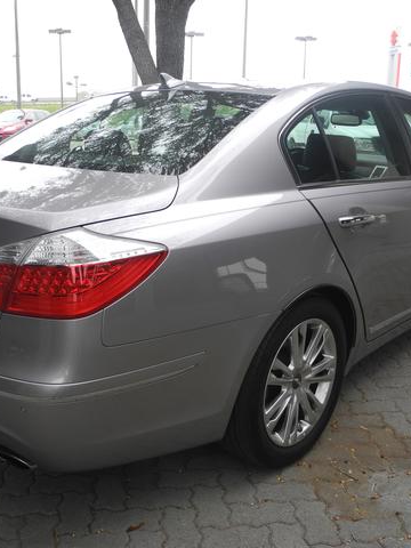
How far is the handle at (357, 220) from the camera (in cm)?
222.2
